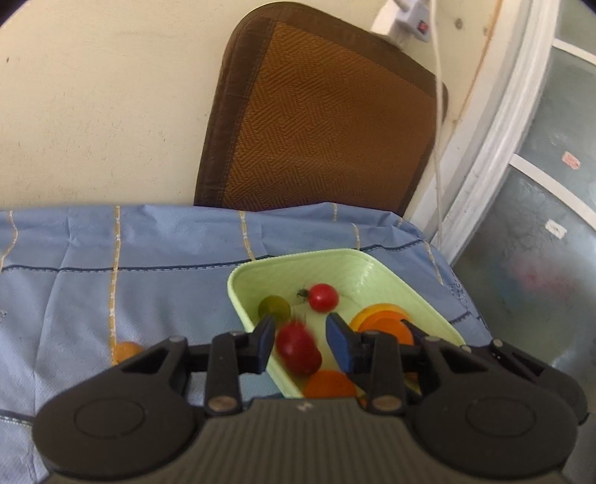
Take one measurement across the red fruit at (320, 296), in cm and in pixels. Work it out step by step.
Real size ≈ 2.9 cm
Edge pixels: (310, 306), (332, 286)
Size in pixels = √((332 − 310)² + (306 − 286)²) = 30 px
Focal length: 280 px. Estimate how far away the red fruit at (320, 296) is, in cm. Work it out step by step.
Depth = focal length × real size ÷ size in pixels = 280 × 2.9 ÷ 30 = 27.1 cm
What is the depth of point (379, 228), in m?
0.43
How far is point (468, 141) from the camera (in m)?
0.44
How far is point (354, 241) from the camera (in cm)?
39.0
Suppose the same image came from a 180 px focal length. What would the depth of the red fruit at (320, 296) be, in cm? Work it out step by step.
Depth = focal length × real size ÷ size in pixels = 180 × 2.9 ÷ 30 = 17.4 cm
